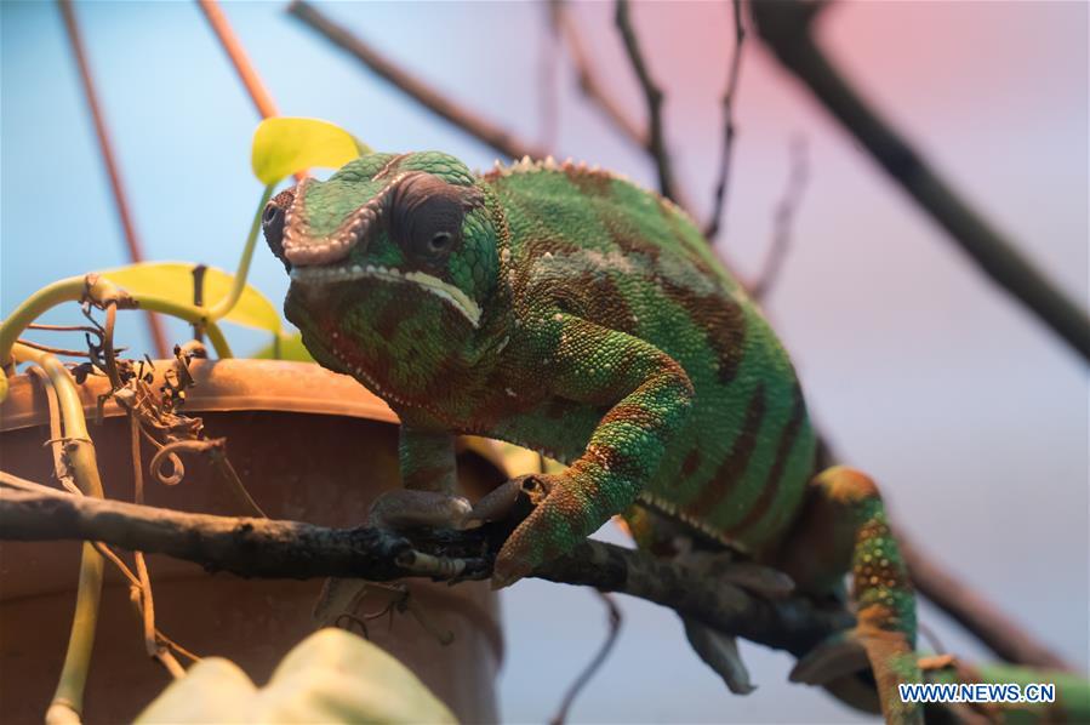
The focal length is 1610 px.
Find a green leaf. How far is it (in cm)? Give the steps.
Position in the image: (182, 290)
Edge pixels: (100, 272), (279, 314)
Apparent size = sqrt((279 - 100)^2 + (314 - 272)^2) = 184 px
True size: about 4.3 cm
Distance from the camera = focal length * true size / apparent size = 1610 * 4.3 / 184 = 37.6 cm
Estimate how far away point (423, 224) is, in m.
0.30
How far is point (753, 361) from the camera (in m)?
0.39
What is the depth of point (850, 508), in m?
0.41
